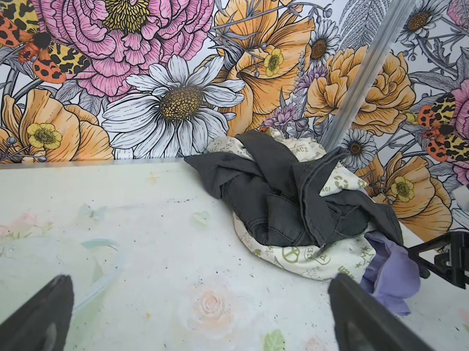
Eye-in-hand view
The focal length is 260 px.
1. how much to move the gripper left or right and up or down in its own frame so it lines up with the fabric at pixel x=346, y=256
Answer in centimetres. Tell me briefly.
It's 23.3 centimeters right and 25.5 centimeters down.
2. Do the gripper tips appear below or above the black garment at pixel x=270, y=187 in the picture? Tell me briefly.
In the picture, the gripper tips are below the black garment at pixel x=270, y=187.
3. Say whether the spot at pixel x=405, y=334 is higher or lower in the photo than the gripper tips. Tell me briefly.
The spot at pixel x=405, y=334 is lower in the photo.
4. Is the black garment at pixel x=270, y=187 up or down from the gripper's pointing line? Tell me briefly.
It's down.
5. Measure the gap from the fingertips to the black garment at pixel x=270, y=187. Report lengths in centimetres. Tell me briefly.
Around 42.4 centimeters, I'd say.
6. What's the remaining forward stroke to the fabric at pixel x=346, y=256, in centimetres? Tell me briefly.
Close to 23.5 centimeters.
